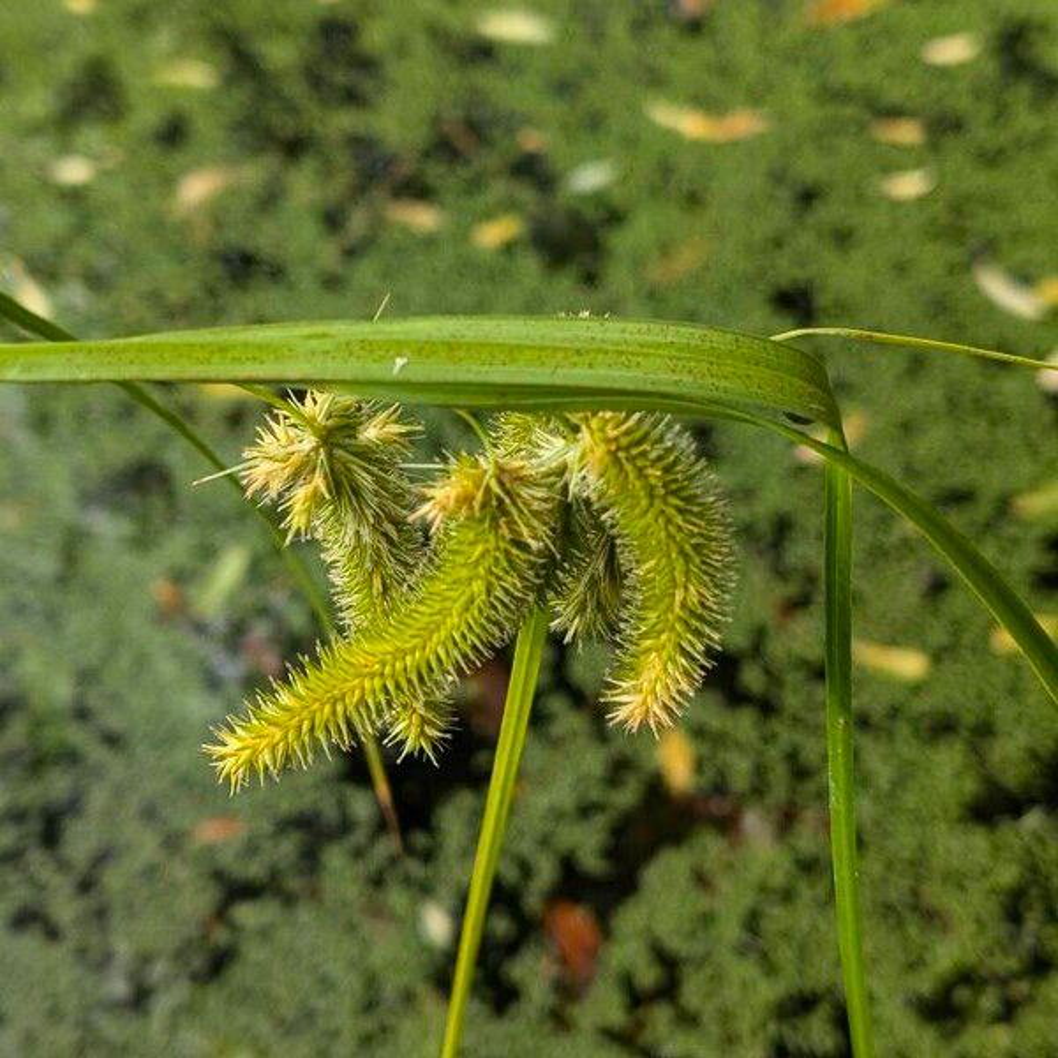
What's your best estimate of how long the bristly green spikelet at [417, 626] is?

Approximately 2.3 inches

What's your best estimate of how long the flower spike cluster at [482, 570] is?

Approximately 2.8 inches

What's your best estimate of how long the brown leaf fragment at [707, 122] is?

Approximately 1.5 inches

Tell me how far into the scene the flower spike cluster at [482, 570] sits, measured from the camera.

Approximately 9.7 inches

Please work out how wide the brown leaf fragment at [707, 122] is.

Approximately 0.4 inches

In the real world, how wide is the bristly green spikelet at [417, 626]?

Approximately 0.5 inches

